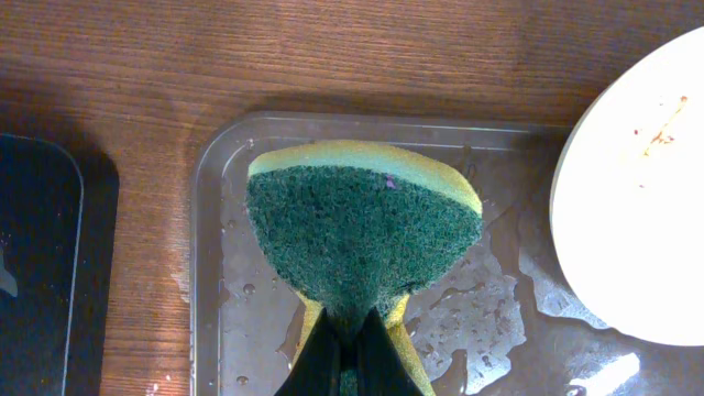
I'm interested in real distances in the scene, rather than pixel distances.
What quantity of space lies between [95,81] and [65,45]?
0.097ft

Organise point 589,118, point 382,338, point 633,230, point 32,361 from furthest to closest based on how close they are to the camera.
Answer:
point 32,361 > point 633,230 > point 589,118 > point 382,338

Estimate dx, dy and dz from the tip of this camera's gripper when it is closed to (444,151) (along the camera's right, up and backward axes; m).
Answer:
(0.060, 0.064, -0.136)

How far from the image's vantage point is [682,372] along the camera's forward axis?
244 millimetres

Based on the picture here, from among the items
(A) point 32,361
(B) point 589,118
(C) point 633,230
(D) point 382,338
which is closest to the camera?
(D) point 382,338

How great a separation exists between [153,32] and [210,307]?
0.605ft

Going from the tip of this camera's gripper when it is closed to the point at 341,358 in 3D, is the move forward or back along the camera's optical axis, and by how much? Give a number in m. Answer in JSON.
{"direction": "back", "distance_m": 0.018}

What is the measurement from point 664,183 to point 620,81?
3.17 inches

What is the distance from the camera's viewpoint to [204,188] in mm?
235

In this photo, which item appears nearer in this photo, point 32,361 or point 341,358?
point 341,358

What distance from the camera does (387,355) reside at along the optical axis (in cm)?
6.7

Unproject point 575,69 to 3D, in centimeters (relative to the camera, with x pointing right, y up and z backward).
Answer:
(14.3, 8.3, -22.7)

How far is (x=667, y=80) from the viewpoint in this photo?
7.57 inches

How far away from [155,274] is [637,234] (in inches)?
12.55

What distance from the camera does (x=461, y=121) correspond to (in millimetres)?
226

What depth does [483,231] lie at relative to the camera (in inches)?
9.31

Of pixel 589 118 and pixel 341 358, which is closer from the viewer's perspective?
pixel 341 358

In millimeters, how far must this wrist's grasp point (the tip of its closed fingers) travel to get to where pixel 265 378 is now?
187

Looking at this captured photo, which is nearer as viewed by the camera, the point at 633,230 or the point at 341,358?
the point at 341,358

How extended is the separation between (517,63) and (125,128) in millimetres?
259

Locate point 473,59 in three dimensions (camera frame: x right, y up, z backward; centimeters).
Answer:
(7.7, 8.9, -22.8)

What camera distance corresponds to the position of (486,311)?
0.241 m

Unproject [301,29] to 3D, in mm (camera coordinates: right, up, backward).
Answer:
(-33, 109, -228)

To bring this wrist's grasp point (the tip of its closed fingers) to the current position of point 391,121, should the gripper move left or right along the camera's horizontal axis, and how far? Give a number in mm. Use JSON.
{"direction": "right", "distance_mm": 25}

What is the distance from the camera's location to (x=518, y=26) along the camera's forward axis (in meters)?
0.226

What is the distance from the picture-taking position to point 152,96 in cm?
23.2

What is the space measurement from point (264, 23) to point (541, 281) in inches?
9.80
